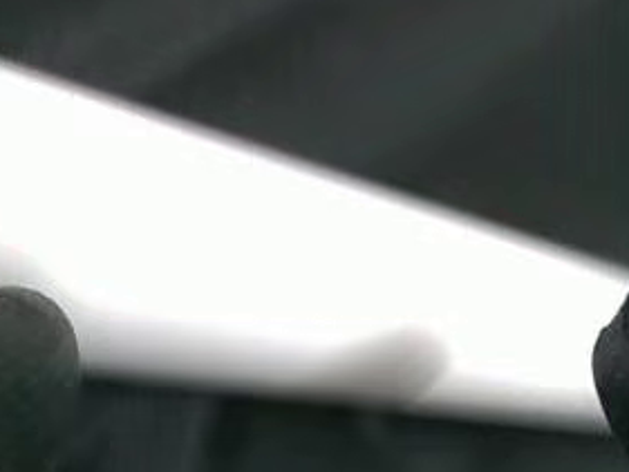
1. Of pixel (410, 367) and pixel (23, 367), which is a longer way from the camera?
pixel (410, 367)
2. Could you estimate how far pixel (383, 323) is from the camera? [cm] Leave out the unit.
13.0
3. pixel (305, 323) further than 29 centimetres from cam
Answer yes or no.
no
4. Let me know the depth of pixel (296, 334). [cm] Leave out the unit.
12.3
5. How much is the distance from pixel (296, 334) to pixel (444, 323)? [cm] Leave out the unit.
2.5
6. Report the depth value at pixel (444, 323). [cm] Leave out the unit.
13.6
